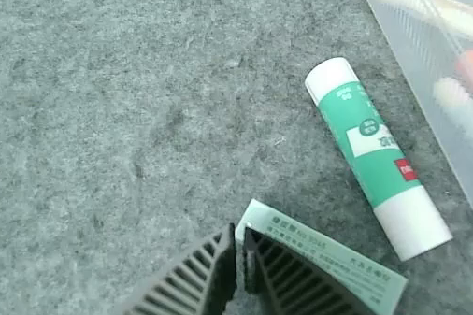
gripper aperture needed for the glue stick at (408, 218) in cm? Approximately 1.9 cm.
What is the depth value of the glue stick at (408, 218) in cm? Approximately 14.4 cm.
how long the glue stick at (408, 218) in real life
Use cm. Approximately 8.0 cm.
